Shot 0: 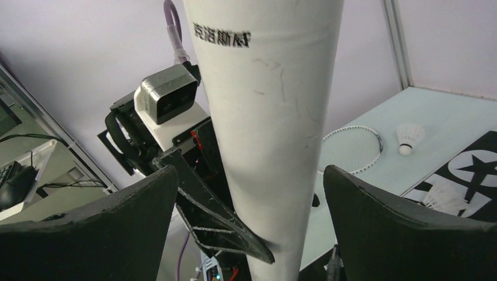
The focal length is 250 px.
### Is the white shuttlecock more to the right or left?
right

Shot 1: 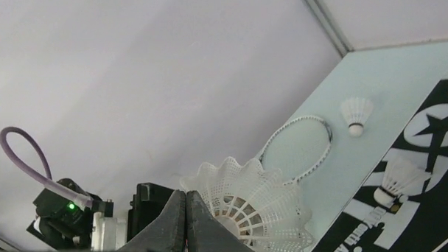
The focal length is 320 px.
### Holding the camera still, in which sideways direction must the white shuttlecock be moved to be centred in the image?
left

